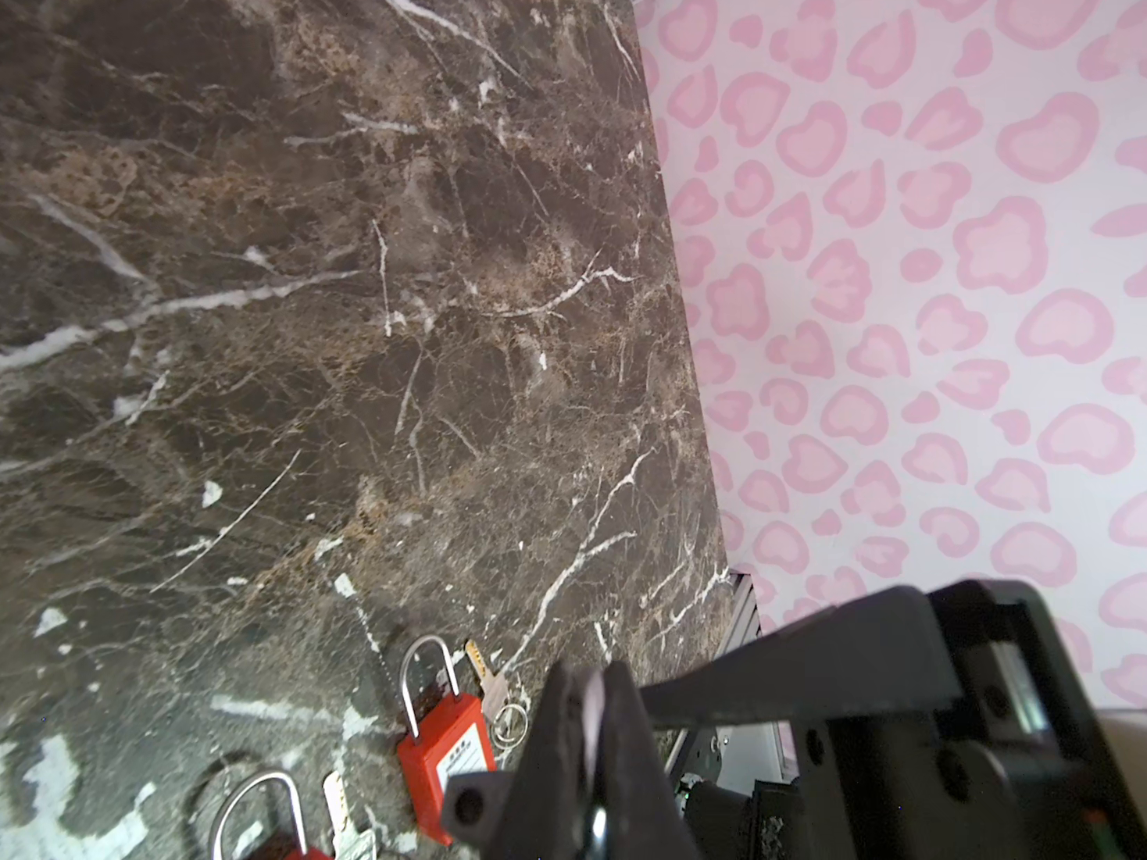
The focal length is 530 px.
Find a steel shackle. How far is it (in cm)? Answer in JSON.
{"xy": [425, 640], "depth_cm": 25.7}
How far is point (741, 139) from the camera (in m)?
0.62
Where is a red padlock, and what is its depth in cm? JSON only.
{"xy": [445, 747], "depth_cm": 25.0}
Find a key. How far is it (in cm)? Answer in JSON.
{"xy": [492, 682], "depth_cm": 30.3}
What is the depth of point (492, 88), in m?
0.36
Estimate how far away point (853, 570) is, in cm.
67.0
